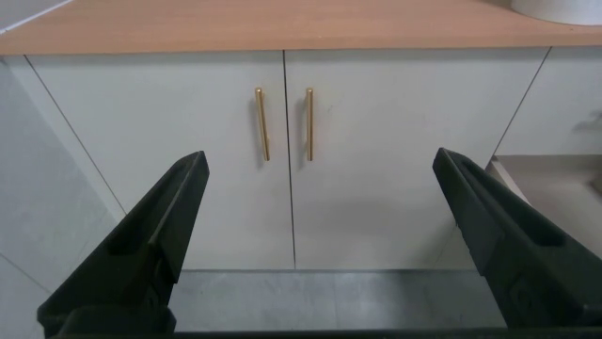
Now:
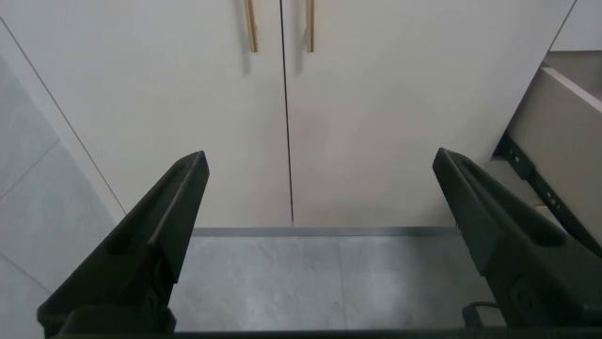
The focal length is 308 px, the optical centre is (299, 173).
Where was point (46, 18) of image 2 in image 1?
[108, 134]
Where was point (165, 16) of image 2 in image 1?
[198, 133]
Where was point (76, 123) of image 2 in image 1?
[121, 198]
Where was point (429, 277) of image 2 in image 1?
[411, 311]
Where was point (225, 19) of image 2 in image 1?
[244, 135]
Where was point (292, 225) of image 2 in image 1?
[294, 267]
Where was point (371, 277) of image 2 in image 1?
[361, 310]
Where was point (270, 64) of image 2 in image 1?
[278, 162]
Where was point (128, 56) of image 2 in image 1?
[167, 157]
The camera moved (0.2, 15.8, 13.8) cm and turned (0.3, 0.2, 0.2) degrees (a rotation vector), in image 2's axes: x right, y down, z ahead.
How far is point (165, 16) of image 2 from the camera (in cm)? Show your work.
In image 1: (198, 133)
Lens distortion: small
Corrected for the turn = (198, 133) rotated by (-0.3, -0.2, -0.2) degrees = (197, 135)
Parallax in y = 135 - 16 = 119 px
Pixels from centre = 135 - 173 = -38 px
Depth = (focal length * move down - pixels from centre * move ahead) / parallax = (308 * 15.8 - (-38) * 13.8) / 119 = (4866.4 - (-524.4)) / 119 = 5390.8 / 119 = 45.3 cm
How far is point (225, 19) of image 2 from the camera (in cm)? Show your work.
In image 1: (244, 135)
Lens distortion: small
Corrected for the turn = (244, 135) rotated by (-0.3, -0.2, -0.2) degrees = (243, 137)
Parallax in y = 137 - 19 = 118 px
Pixels from centre = 137 - 173 = -36 px
Depth = (focal length * move down - pixels from centre * move ahead) / parallax = (308 * 15.8 - (-36) * 13.8) / 118 = (4866.4 - (-496.8)) / 118 = 5363.2 / 118 = 45.5 cm
